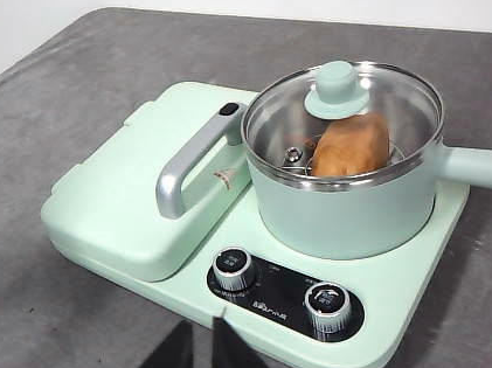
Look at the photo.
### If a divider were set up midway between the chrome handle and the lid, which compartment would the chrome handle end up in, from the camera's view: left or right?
Left.

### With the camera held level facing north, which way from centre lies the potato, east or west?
East.

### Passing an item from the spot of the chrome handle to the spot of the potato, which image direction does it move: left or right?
Right.

